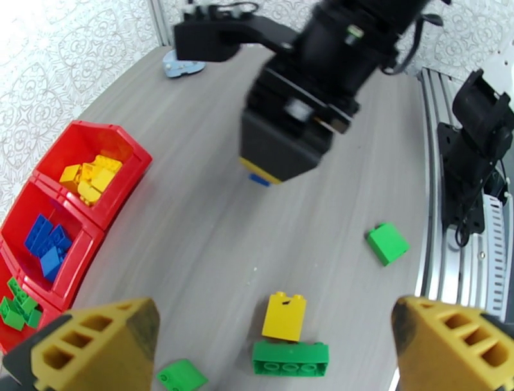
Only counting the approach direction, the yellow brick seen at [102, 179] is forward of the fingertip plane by 9.0 inches.
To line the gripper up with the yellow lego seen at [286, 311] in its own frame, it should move 0.5 inches to the right and 4.2 inches down.
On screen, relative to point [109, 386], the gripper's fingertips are higher.
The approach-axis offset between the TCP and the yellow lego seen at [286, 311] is 3.2 inches.
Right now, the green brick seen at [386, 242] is 8.1 inches from the gripper tips.
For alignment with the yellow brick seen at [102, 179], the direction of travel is left.
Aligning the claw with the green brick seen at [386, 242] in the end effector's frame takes 4.8 inches to the right and 3.3 inches down.
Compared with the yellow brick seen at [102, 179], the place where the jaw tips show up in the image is lower.
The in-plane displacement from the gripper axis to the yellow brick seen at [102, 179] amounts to 9.0 inches to the left and 2.0 inches down.
